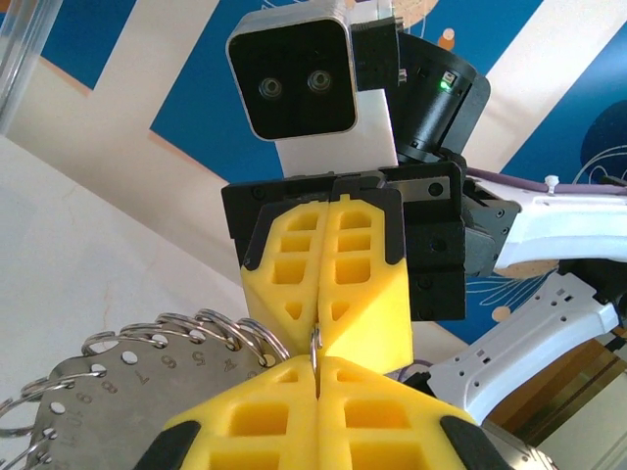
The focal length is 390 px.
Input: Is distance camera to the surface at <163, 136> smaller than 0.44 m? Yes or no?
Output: no
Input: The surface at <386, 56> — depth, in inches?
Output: around 5.3 in
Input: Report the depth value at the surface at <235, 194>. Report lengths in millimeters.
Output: around 165 mm
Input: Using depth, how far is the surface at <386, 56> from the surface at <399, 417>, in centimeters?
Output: around 11.5 cm
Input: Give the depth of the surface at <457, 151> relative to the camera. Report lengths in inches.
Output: around 9.4 in
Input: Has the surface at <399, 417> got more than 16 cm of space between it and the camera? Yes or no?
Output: no
